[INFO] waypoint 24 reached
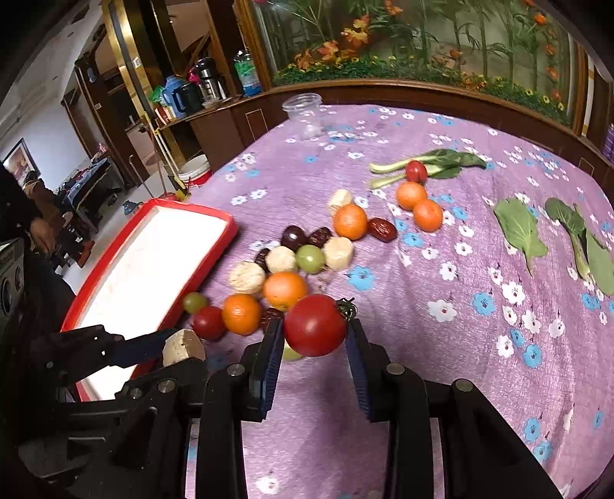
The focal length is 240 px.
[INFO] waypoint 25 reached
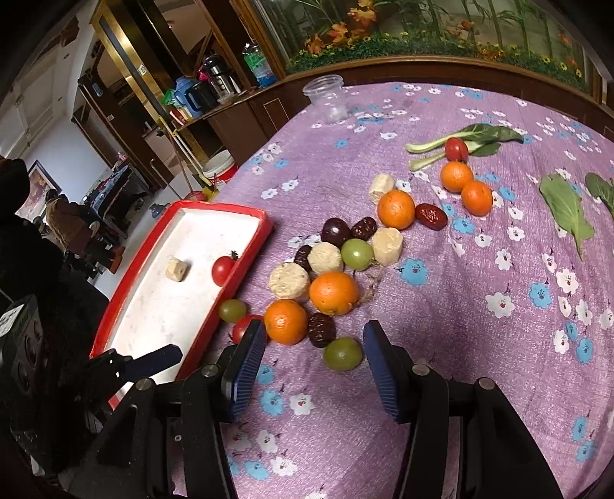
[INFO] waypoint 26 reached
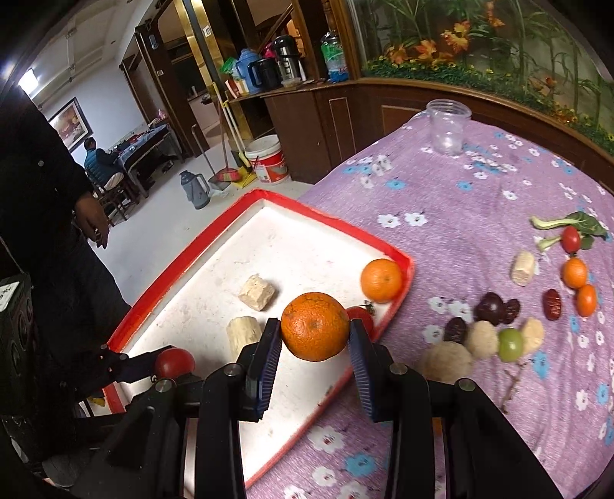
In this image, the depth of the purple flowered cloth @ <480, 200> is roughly 9.7 inches.
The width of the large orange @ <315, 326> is 1.3 inches.
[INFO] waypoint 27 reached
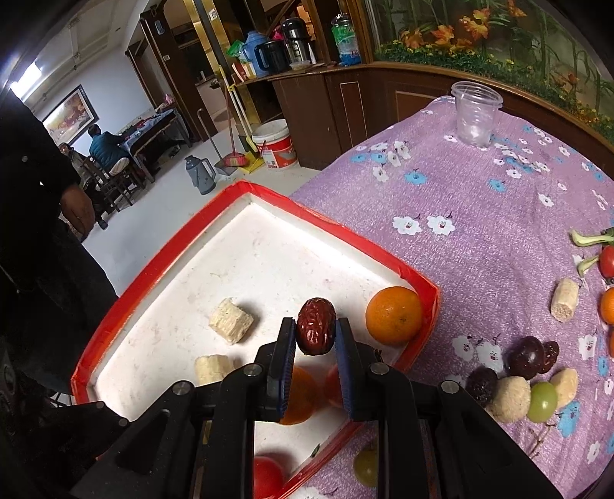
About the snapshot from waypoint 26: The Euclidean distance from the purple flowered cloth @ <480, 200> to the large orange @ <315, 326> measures 11.1 inches.
